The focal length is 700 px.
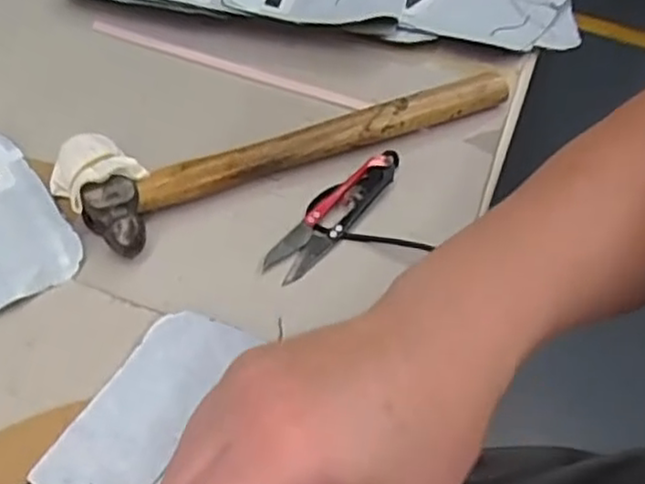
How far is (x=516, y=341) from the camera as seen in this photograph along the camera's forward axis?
263mm

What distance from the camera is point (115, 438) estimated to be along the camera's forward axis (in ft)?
0.926

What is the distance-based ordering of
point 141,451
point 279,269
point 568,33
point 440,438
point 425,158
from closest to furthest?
point 440,438 < point 141,451 < point 279,269 < point 425,158 < point 568,33

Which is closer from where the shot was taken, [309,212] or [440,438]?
[440,438]

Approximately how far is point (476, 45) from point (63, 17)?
0.981ft

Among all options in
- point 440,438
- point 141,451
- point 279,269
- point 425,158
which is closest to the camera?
point 440,438

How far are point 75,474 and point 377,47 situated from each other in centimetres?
36.6

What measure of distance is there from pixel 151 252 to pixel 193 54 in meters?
0.185

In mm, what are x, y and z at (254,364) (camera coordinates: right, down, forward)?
(-24, 41, 237)

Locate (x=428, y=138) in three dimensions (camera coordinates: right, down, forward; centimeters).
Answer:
(6.6, -6.6, 45.5)

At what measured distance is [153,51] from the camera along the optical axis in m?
0.482

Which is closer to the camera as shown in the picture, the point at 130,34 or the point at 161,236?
the point at 161,236

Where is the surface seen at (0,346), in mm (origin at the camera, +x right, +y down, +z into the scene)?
(-147, 48, 307)

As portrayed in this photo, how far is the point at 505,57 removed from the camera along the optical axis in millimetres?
525

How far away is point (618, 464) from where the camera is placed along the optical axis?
18.10 inches

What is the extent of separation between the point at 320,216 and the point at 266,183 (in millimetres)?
39

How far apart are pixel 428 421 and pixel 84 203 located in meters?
0.209

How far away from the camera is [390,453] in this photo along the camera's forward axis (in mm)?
222

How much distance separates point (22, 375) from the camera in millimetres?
299

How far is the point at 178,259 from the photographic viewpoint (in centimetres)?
35.5

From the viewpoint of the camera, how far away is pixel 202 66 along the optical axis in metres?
0.479

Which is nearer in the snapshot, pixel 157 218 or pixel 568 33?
pixel 157 218

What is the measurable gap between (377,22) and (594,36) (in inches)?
71.80
